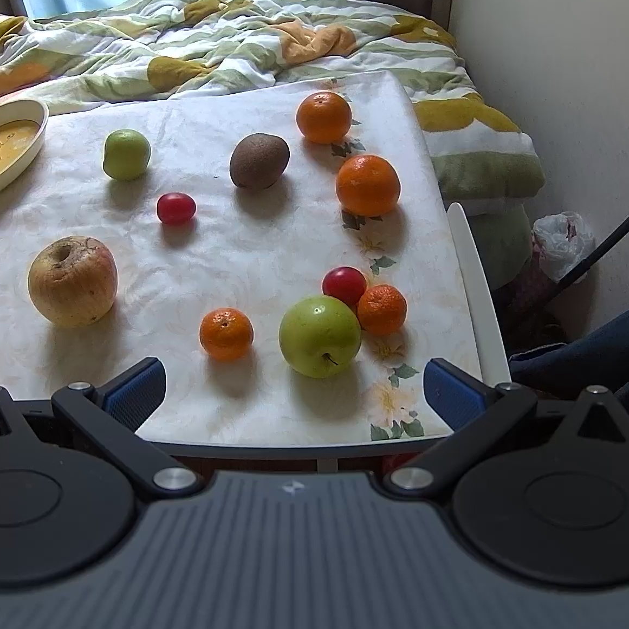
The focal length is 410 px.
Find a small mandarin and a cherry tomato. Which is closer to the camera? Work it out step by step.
Small mandarin: at (226, 334), depth ≈ 25.9 cm
Cherry tomato: at (175, 207), depth ≈ 33.5 cm
Compare the depths: 25.9 < 33.5
Closer to the camera: small mandarin
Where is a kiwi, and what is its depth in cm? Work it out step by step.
Location: (260, 161)
Opposite edges: (230, 156), (285, 168)
Apparent size = √((285 − 230)² + (168 − 156)²) = 56 px
Physical size ≈ 5.1 cm
Depth = focal length × physical size / apparent size = 410 × 5.1 / 56 = 37.3 cm
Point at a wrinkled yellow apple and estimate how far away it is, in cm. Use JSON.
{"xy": [72, 281], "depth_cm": 24.7}
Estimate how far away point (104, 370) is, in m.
0.268
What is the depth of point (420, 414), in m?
0.244
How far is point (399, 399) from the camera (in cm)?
25.3
